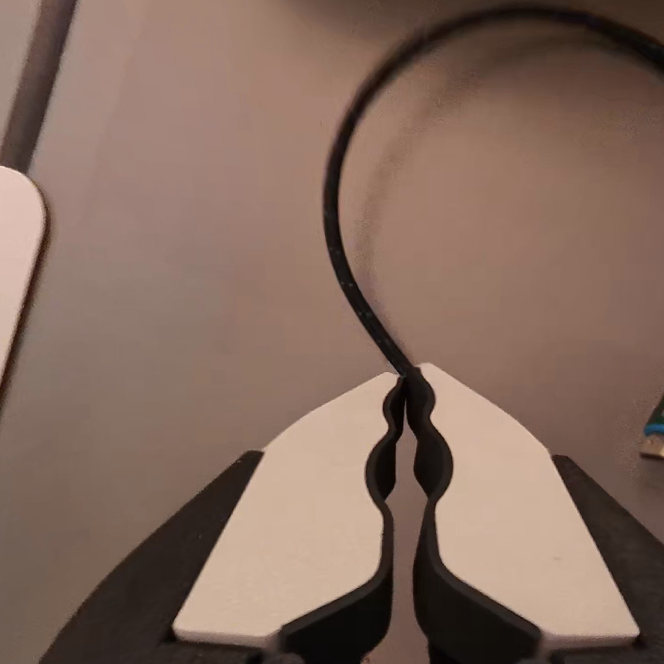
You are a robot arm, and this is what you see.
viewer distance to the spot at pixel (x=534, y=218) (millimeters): 211
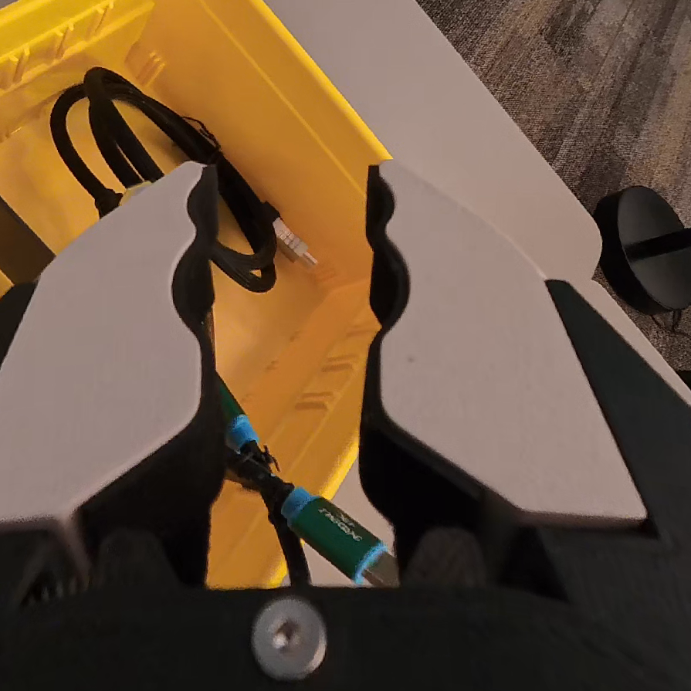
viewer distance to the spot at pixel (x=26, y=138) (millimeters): 284
